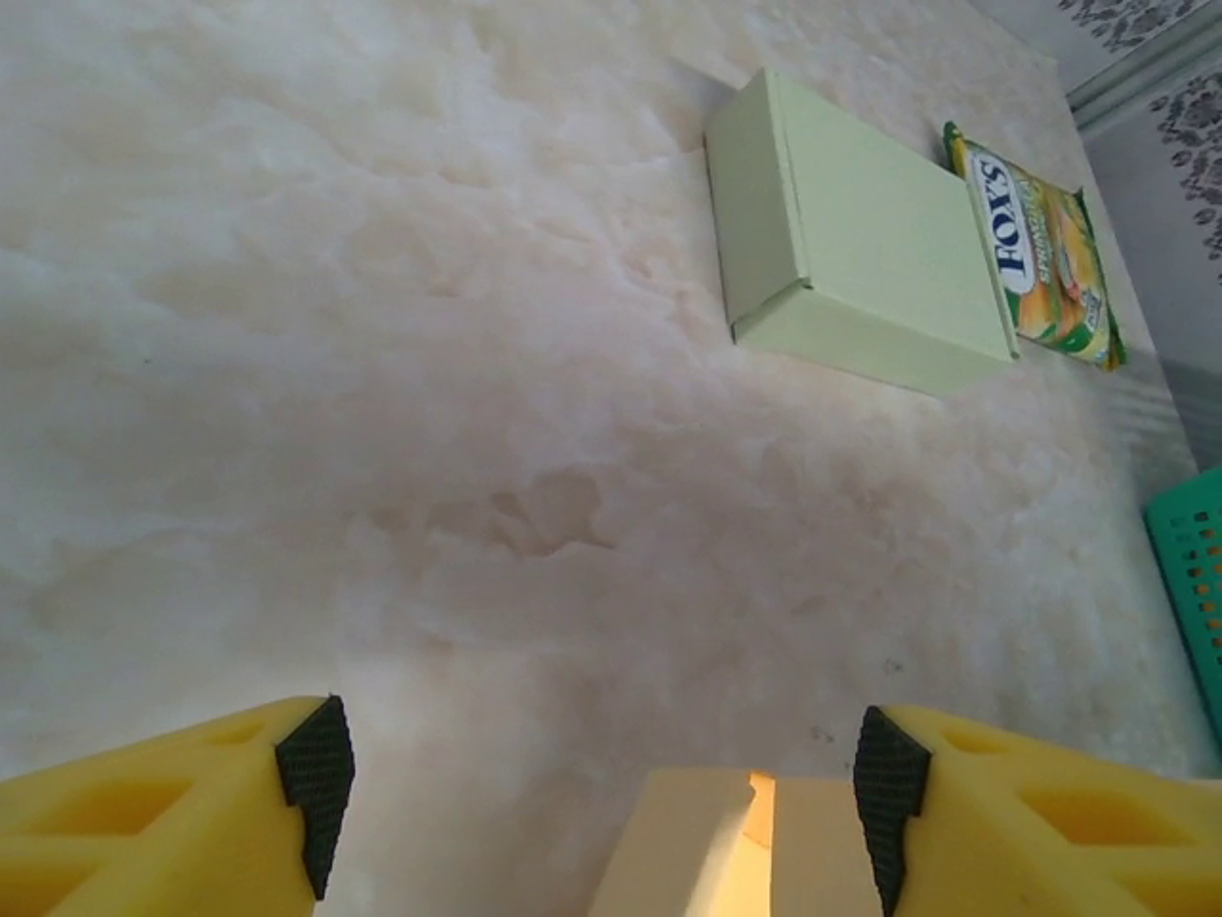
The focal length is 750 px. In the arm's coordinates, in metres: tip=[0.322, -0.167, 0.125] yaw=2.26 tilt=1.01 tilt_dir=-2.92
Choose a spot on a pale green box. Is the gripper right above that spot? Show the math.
Pale green box: pixel (854, 258)
Going straight down, the gripper lands at: (331, 757)
Offset right in the image ≈ 0.165 m
Offset up in the image ≈ 0.189 m
Image right, in the arm's axes = (cos(yaw), sin(yaw)) = (cos(2.26), sin(2.26)) = (-0.636, 0.772)
Image up, in the arm's axes = (-sin(yaw), cos(yaw)) = (-0.772, -0.636)
Move = offset right · image right + offset up · image up = 0.165 · (-0.636, 0.772) + 0.189 · (-0.772, -0.636) = (-0.251, 0.007) m
New position = tip + move = (0.322, -0.167) + (-0.251, 0.007) = (0.071, -0.160) m
Length of the move = √((-0.251)² + 0.007²) = 0.251 m
Lined up (within 0.02 m)? 0.251 ≥ 0.02, so no
